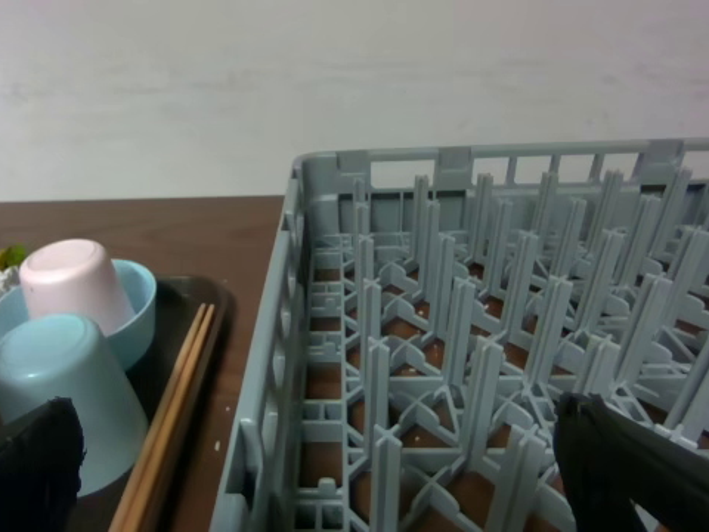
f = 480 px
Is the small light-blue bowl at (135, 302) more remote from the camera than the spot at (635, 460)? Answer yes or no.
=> Yes
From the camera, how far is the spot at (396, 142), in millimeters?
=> 566 mm
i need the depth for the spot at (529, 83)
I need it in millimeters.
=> 535 mm
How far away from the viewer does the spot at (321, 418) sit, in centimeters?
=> 29.9 cm
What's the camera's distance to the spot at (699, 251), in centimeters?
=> 36.6 cm
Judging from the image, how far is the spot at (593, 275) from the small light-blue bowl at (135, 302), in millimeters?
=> 337 mm
